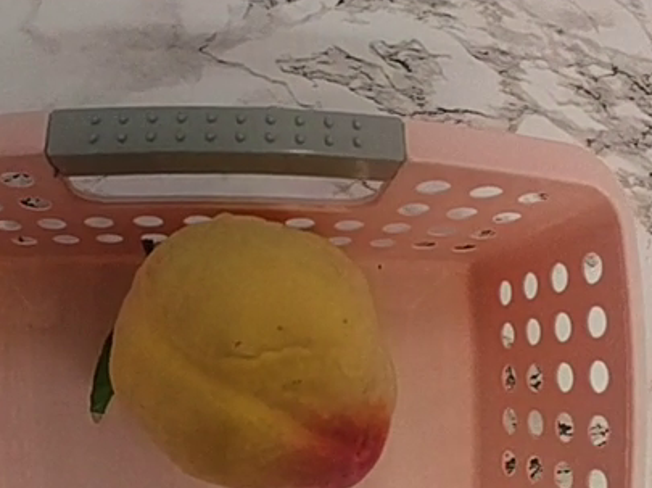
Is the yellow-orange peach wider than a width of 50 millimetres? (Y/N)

Y

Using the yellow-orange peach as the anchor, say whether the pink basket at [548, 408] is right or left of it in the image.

right

